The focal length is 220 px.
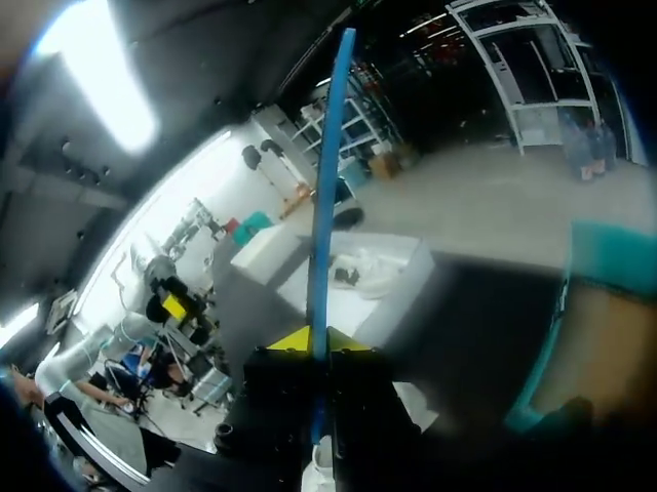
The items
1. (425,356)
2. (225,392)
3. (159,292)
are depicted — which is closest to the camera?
(159,292)

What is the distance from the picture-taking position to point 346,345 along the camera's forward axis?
9.7cm

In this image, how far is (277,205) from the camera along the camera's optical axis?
463.8 cm

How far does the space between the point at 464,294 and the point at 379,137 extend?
10.242 feet

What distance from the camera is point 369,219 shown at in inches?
101.84

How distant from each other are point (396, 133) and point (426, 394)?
134.43 inches

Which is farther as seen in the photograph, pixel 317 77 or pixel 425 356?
pixel 317 77

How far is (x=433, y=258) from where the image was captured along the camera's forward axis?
51.0 centimetres

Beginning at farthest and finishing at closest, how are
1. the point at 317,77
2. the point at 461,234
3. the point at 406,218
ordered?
1. the point at 317,77
2. the point at 406,218
3. the point at 461,234

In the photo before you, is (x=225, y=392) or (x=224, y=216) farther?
(x=224, y=216)

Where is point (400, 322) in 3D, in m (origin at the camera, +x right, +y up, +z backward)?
(0.175, -0.166, -0.437)

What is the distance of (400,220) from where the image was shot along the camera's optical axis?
7.023 feet

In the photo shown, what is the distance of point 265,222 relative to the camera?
1.74 meters

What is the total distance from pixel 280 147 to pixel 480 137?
3.99m

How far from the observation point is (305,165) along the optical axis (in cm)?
481.5

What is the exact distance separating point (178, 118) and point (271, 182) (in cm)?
251.3

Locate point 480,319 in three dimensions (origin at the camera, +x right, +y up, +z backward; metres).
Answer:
(0.301, -0.136, -0.313)

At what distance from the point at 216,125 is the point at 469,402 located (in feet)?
16.87

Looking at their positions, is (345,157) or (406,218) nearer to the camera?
(406,218)

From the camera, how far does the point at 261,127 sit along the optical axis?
421.2cm

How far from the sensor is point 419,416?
211 mm

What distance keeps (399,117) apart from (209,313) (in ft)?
13.95

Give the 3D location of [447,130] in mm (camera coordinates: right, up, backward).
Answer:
(2382, 2218, -3181)
